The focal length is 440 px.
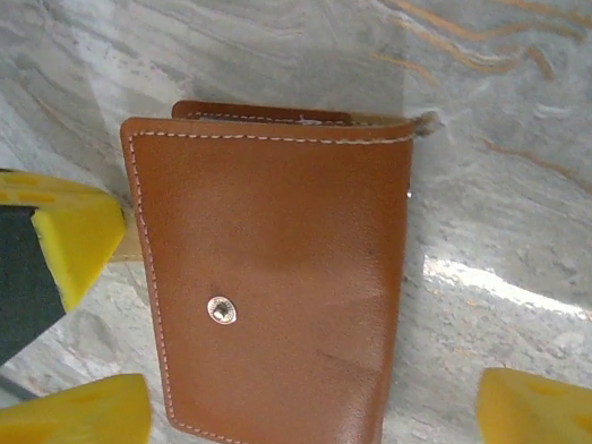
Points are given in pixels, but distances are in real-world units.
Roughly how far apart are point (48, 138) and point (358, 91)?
13.5cm

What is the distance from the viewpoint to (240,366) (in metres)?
0.135

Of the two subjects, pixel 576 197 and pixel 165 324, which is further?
pixel 165 324

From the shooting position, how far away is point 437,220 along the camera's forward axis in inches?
4.59

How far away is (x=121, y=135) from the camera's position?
0.379 ft

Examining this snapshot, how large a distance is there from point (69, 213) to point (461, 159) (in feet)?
0.378

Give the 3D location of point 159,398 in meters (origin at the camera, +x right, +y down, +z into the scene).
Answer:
(-0.065, 0.084, 0.211)

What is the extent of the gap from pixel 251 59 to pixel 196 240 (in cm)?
5.4

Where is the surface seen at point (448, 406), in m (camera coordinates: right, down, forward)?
(0.048, 0.057, 0.135)

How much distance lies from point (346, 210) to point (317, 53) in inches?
1.76

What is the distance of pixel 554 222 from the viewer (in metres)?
0.103

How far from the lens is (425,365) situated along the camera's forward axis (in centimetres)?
13.4

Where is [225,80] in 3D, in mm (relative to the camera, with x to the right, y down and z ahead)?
(-21, -42, 133)

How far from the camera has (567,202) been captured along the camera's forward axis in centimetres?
10.0

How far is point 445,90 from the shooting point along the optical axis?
4.12 inches

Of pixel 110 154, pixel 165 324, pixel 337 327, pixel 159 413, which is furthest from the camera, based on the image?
pixel 159 413

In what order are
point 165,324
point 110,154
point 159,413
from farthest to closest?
1. point 159,413
2. point 110,154
3. point 165,324

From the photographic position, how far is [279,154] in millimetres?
101

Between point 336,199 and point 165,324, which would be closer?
point 336,199

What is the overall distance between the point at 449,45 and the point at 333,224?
0.049 metres

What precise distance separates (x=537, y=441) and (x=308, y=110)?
9.3 cm

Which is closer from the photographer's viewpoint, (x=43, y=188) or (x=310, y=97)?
(x=310, y=97)

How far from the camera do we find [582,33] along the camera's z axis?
88 millimetres
